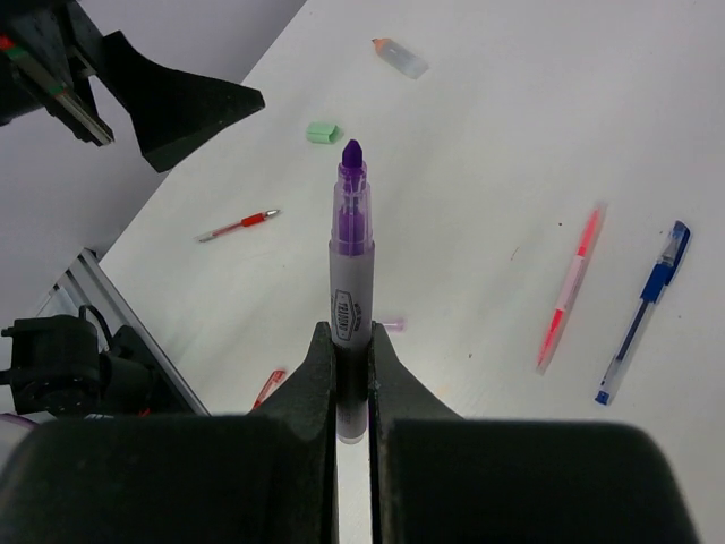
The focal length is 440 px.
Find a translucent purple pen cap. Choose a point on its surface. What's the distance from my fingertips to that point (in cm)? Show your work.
Where the fingertips would meet: at (354, 335), depth ≈ 14.9 cm
Translucent purple pen cap: at (351, 240), depth ≈ 10.0 cm
Ahead = object depth - fingertip depth = 10.0 - 14.9 = -4.9 cm
Right of the fingertips ≈ 0.0 cm
Down from the fingertips ≈ -2.8 cm
Total distance = sqrt(ahead^2 + right^2 + down^2) = sqrt((-4.9)^2 + 0.0^2 + (-2.8)^2) = 5.6 cm
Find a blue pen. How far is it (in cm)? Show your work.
Position in the image: (663, 272)
Edge pixels: (601, 403), (685, 226)
Size in the image = sqrt((685 - 601)^2 + (403 - 226)^2) = 196 px
Physical size ≈ 15.0 cm
Distance from the camera = focal length * physical size / size in the image = 440 * 15.0 / 196 = 33.7 cm
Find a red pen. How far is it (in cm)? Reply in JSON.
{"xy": [257, 218], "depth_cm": 54.3}
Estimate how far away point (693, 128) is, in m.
0.36
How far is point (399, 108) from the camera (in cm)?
51.7
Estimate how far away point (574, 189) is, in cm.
38.5
